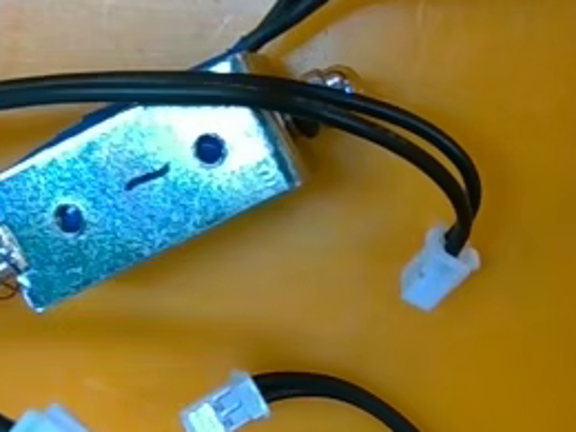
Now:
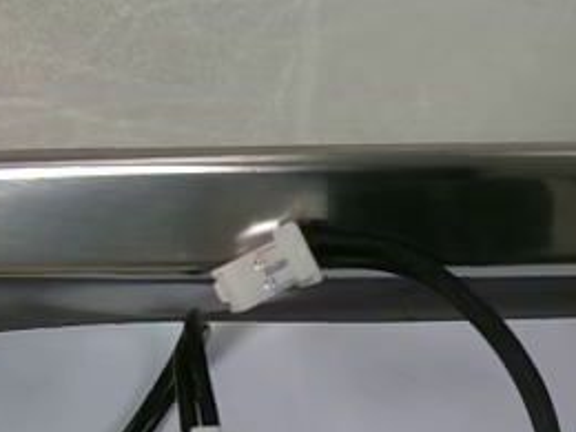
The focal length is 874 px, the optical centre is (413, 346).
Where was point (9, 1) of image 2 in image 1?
out of view
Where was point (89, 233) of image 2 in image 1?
out of view
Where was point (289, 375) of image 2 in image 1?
out of view
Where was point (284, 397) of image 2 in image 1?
out of view
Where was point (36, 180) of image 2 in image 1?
out of view
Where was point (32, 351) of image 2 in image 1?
out of view
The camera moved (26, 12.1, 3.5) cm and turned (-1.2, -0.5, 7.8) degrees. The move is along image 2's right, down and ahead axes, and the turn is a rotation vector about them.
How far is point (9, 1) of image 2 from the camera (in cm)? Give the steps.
In image 1: out of view, so can't triangulate
Depth by eye ~ 10.7 cm
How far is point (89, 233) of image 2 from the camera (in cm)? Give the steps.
In image 1: out of view, so can't triangulate
Depth by eye ~ 8.5 cm
